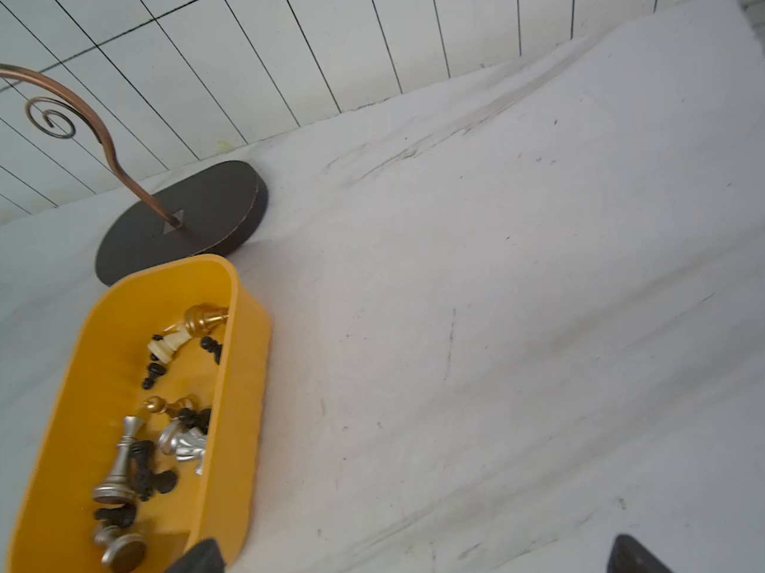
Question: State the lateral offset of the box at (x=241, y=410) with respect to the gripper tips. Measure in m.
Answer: 0.129 to the left

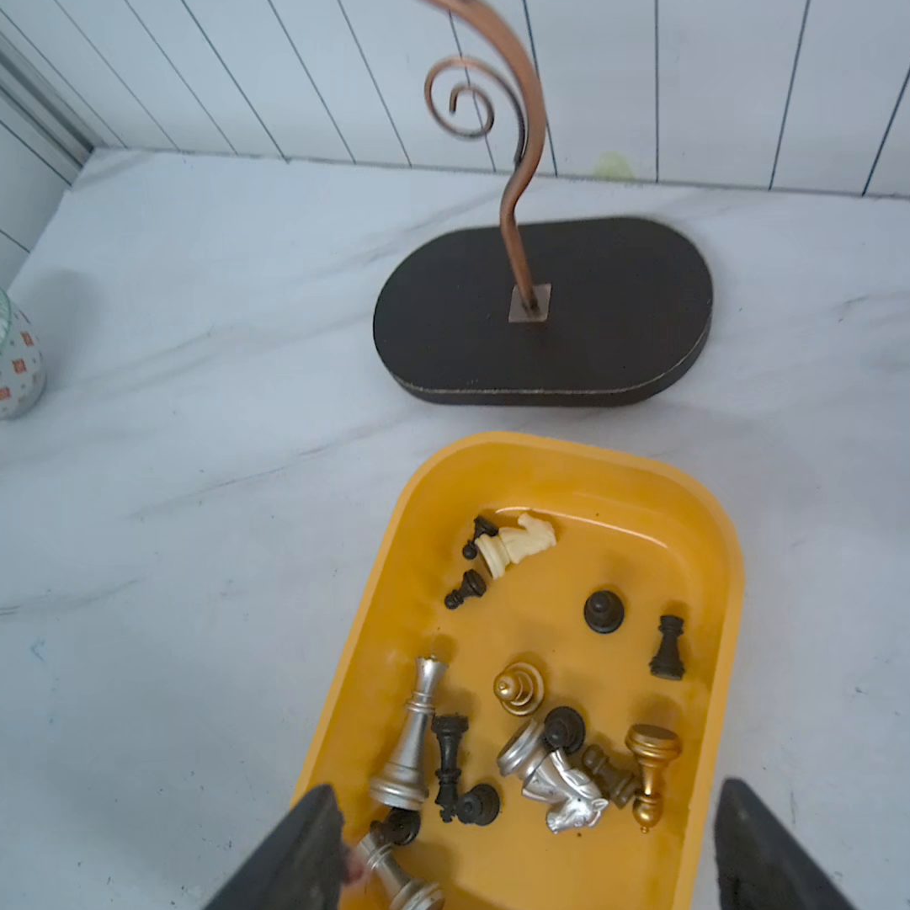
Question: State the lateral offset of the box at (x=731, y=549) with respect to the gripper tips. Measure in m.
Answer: 0.085 to the right

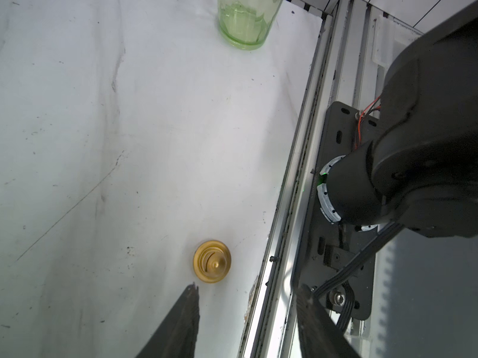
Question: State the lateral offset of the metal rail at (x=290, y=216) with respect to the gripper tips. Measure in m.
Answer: 0.045 to the right

